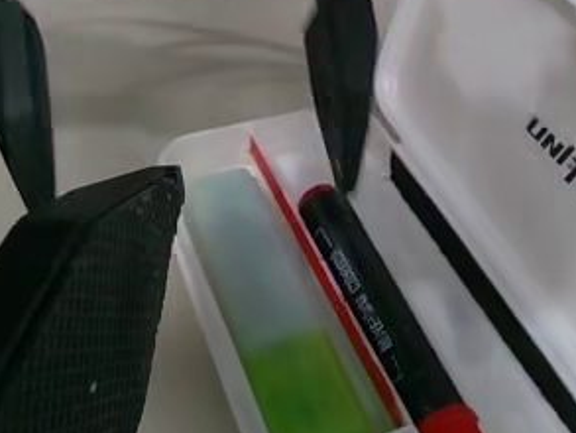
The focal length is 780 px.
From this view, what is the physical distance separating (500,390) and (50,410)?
18.8 centimetres

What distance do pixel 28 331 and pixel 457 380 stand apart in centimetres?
19.0

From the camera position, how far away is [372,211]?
287 mm

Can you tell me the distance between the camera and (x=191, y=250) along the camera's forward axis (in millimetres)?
280

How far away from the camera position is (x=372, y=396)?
229 mm

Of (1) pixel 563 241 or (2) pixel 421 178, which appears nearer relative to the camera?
(1) pixel 563 241

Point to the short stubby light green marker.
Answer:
[284,349]

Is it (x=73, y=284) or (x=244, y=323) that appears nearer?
(x=73, y=284)

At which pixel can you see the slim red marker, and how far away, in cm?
[392,345], 23.5 cm

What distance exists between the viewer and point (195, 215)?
0.952ft

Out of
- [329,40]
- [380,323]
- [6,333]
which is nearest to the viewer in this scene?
[6,333]

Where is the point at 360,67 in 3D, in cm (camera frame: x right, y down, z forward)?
(1.9, -3.8, 19.7)

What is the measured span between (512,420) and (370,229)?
0.279 ft

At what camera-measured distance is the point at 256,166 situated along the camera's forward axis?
12.11 inches

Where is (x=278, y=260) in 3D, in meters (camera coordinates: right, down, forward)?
(-0.003, 0.015, 0.270)

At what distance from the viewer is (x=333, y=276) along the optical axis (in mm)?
261

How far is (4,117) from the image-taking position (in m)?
0.172

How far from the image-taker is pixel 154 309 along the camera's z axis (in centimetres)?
9.5
